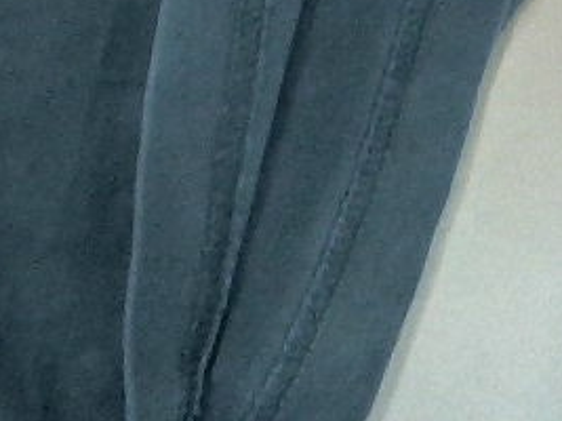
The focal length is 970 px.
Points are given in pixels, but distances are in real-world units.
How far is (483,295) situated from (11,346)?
106 millimetres

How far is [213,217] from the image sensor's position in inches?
7.97

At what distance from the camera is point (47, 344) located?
199mm

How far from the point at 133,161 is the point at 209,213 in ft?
0.066

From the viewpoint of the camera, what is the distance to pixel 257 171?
205 millimetres

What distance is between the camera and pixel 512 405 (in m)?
0.226

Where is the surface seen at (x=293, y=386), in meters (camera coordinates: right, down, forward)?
(0.002, 0.036, 0.203)

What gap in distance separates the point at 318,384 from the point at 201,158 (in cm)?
5.3

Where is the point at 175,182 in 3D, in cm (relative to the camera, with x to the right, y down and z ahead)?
(-2.2, -0.6, 20.2)

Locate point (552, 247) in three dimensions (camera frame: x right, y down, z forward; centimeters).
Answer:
(6.3, 0.8, 23.3)

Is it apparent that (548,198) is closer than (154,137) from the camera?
No

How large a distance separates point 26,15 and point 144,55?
0.028 m

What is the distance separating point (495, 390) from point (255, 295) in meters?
0.062

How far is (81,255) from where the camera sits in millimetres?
203

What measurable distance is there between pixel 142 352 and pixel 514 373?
0.086m

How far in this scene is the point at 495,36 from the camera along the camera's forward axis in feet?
0.720

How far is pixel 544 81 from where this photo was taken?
0.238 metres

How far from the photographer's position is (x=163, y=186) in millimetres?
202

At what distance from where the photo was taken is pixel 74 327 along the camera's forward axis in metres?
0.200

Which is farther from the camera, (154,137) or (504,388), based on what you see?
(504,388)
